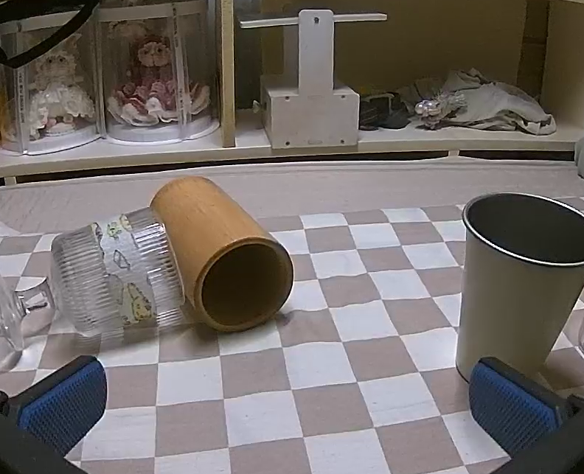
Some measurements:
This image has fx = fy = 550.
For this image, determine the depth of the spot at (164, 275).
13.7 inches.

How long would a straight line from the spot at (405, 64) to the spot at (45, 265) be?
32.5 inches.

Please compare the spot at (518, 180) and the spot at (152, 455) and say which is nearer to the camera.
The spot at (152, 455).

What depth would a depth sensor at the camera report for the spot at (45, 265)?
17.0 inches.

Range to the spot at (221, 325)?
14.2 inches.

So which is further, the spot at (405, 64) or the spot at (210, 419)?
The spot at (405, 64).

